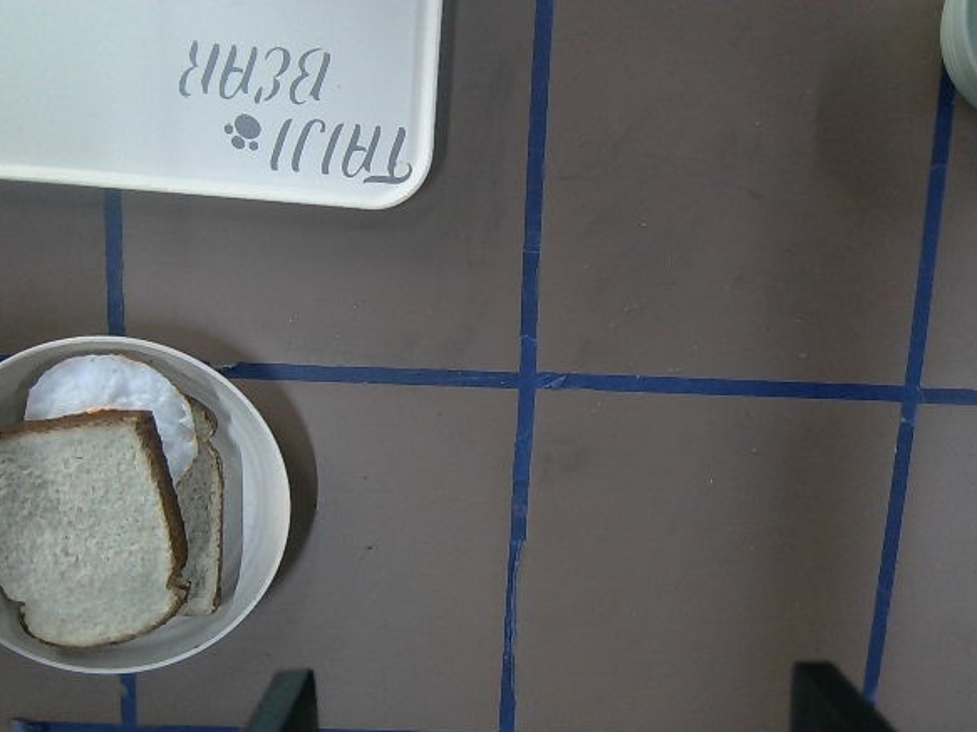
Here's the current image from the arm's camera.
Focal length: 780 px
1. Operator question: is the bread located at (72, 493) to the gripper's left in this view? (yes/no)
Yes
